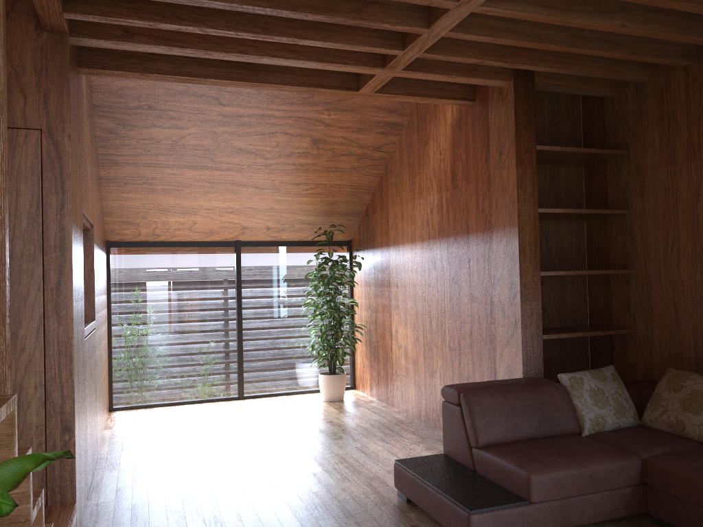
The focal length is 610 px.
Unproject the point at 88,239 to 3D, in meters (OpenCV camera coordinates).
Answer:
(-1.83, -0.18, 4.08)

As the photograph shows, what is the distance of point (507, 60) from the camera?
330 centimetres

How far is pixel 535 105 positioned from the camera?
4148 mm

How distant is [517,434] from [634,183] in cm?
184

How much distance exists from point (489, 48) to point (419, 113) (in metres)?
1.55

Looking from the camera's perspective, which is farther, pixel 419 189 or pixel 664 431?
pixel 419 189

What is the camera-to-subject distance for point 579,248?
4.24 m

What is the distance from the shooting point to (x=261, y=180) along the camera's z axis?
529 cm

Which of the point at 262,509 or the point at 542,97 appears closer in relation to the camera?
the point at 262,509

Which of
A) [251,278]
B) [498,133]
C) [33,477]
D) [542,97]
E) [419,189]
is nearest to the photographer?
[33,477]

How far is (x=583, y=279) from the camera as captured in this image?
4242mm

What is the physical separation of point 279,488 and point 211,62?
241 centimetres

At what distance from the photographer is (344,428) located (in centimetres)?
468

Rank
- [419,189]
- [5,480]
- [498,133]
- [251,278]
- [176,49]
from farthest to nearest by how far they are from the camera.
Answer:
[251,278], [419,189], [498,133], [176,49], [5,480]

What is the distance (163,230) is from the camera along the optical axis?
18.4 ft

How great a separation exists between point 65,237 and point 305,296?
3.60 metres

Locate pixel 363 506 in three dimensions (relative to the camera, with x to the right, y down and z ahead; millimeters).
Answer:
(10, 1204, 3065)

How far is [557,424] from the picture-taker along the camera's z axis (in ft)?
10.3

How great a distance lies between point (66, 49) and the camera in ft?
9.08

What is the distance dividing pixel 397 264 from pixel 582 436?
244cm

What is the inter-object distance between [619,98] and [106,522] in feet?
12.6

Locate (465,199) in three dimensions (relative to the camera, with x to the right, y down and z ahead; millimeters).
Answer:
(708, -462, 4157)

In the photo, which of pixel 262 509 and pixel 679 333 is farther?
pixel 679 333
